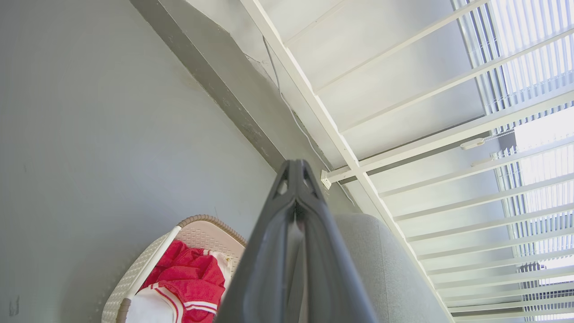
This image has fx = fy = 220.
Euclidean distance pixel 357,220 to pixel 465,198 (mm) = 782
est. distance pixel 198,31 to pixel 476,54 (mm) = 908
camera range to pixel 198,31 (mm) = 688
pixel 180,164 depth (mm) = 554
pixel 465,198 camera range (mm) = 1068
distance between pixel 98,136 and pixel 180,164 (mm) = 179
farther of pixel 98,136 and pixel 476,54 = pixel 476,54
pixel 357,220 z distance from camera (mm) = 680
